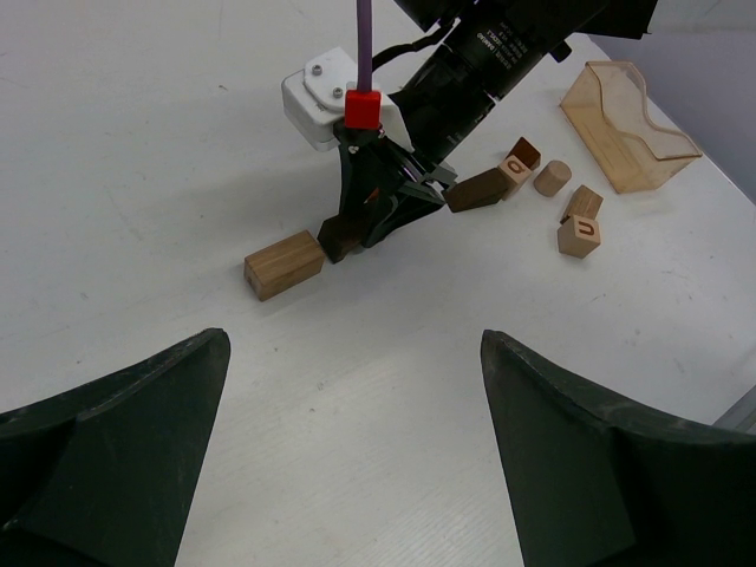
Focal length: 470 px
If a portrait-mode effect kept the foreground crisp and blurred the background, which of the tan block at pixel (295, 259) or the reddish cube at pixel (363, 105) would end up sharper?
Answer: the reddish cube
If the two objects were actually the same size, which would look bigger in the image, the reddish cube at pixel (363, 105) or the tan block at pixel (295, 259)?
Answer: the reddish cube
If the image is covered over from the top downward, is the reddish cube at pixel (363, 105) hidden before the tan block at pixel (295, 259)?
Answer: yes
